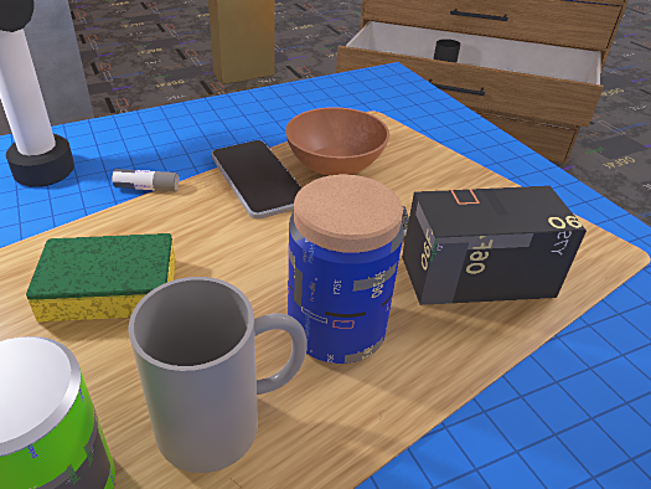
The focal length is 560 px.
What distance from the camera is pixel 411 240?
50.6cm

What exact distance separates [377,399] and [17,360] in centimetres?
24.6

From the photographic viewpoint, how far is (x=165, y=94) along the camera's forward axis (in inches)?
84.48

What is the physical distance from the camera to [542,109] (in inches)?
60.41

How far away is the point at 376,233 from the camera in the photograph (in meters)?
0.36

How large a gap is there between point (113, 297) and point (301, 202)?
18.2 cm

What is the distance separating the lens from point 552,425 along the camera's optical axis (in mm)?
415

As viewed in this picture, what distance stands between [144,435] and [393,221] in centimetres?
22.4

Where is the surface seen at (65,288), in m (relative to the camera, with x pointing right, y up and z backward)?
(-0.211, -0.036, -0.434)

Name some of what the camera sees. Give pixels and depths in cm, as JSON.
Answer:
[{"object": "battery", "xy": [145, 180], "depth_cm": 58.7}, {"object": "sponge", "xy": [98, 276], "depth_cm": 44.7}, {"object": "bowl", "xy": [336, 139], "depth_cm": 68.2}, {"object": "jar", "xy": [344, 264], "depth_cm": 36.6}]

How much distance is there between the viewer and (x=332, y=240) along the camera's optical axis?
358 mm

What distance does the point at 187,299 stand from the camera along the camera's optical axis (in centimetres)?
35.5

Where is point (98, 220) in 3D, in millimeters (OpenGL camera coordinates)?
(-235, 25, -556)

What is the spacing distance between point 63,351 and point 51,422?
0.139 feet

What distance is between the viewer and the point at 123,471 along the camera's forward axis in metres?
0.36

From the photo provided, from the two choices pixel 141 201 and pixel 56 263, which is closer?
pixel 56 263
